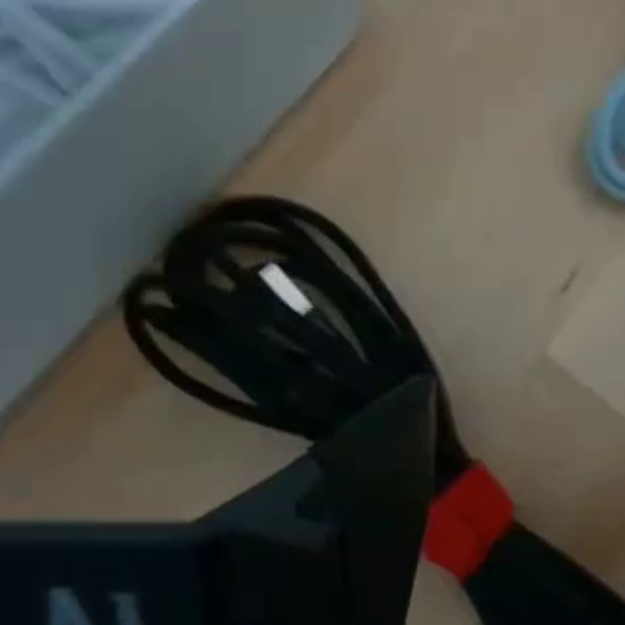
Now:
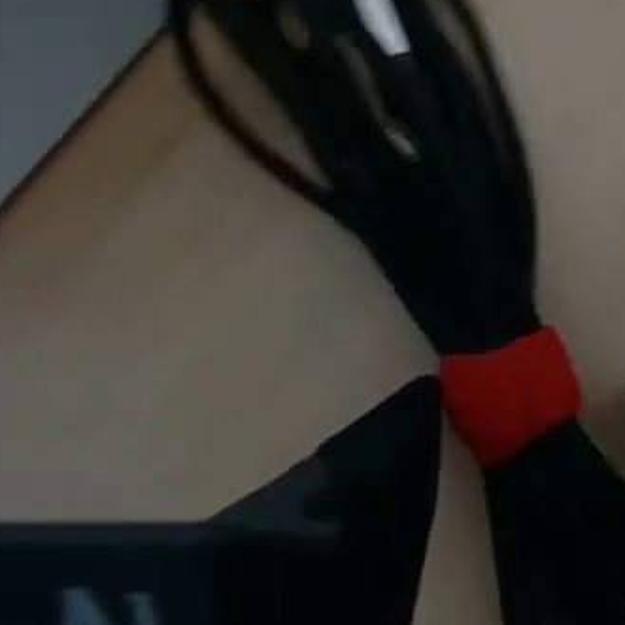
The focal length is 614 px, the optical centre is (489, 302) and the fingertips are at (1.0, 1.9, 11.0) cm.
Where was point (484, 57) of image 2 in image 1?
[376, 287]
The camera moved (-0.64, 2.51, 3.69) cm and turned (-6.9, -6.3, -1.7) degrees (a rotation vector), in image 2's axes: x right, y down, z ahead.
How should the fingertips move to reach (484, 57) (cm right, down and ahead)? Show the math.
Same point in image 1: (376, 287)
Lens distortion: small
Without the rotation = (376, 287) rotated by (6.9, 6.3, 1.7) degrees = (446, 211)
Shift in y = 211 − 57 = 154 px
Pixels from centre = 211 − 302 = -91 px
Depth = (focal length × move down − pixels from centre × move ahead) ÷ shift = (614 × 2.51 − (-91) × 3.69) ÷ 154 = (1541.14 − (-335.79)) ÷ 154 = 1876.93 ÷ 154 = 12.2 cm
Right of the camera = (x − centre x) × depth ÷ focal length = (484 − 489) × 12.2 ÷ 614 = -0.1 cm
Down from the camera = (y − centre y) × depth ÷ focal length = (57 − 302) × 12.2 ÷ 614 = -4.9 cm
Offset = (right, down, depth) − fingertips = (-0.1, -4.9, 12.2) − (1.0, 1.9, 11.0) = (-1.1, -6.8, 1.2) cm
Between the fingers? no
